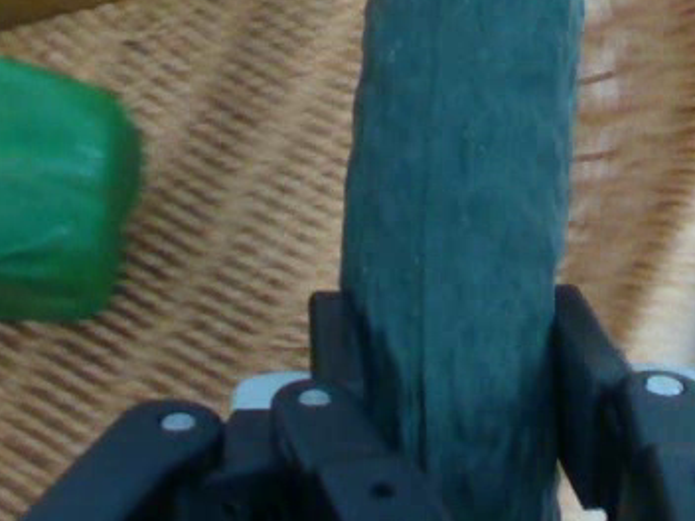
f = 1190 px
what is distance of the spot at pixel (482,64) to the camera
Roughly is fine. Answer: 172 mm
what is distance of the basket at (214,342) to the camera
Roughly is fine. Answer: 334 mm
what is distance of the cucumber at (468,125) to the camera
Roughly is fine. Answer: 172 mm
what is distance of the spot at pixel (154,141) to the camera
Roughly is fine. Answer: 350 mm
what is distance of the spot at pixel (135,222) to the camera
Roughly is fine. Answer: 343 mm
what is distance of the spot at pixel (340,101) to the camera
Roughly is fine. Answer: 354 mm
